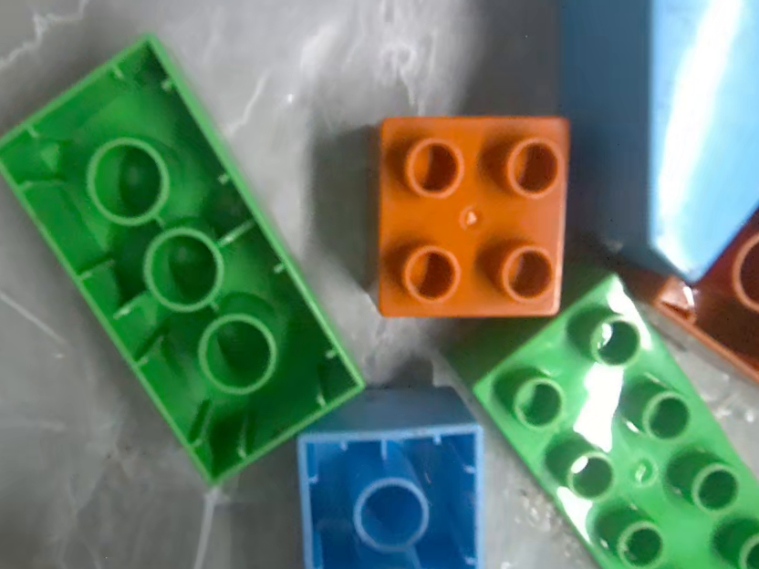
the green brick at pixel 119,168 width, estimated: 3.1 cm
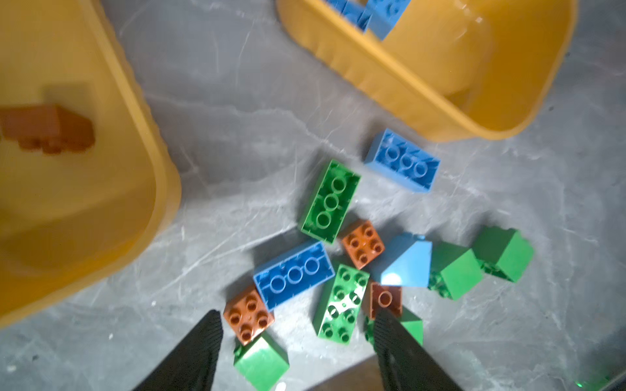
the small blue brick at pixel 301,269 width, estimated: 3.6 cm
